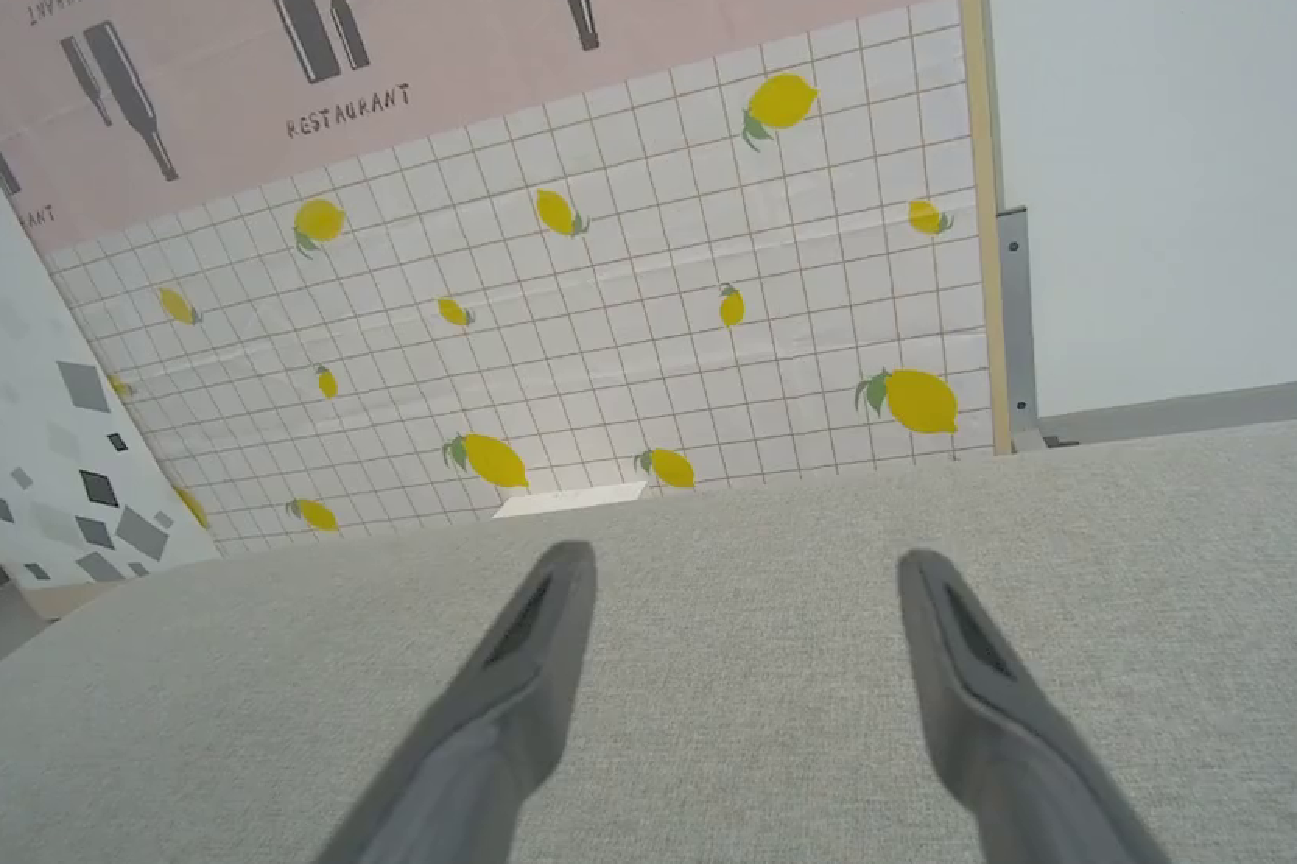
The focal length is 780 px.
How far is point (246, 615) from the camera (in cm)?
46.6
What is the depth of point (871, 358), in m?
0.909
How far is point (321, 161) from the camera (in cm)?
91.1
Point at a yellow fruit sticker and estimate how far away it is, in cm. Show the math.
Pixel: (914, 393)
Edge pixels: (857, 400), (956, 400)
Span in pixels = 956 - 857 = 99 px
Physical span ≈ 11.6 cm
Depth = focal length * physical span / span in pixels = 780 * 11.6 / 99 = 91.4 cm
